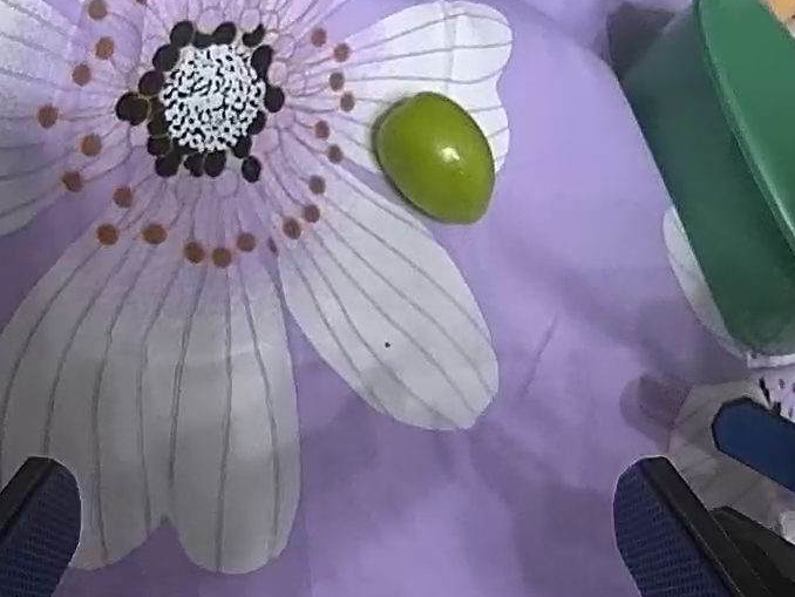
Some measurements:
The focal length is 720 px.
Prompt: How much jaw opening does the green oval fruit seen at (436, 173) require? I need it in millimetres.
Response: 45 mm

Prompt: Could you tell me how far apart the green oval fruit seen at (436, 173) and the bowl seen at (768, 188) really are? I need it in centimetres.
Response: 13.5 cm

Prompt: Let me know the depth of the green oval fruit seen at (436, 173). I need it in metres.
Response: 0.226 m

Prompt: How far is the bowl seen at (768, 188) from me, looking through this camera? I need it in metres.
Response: 0.245 m

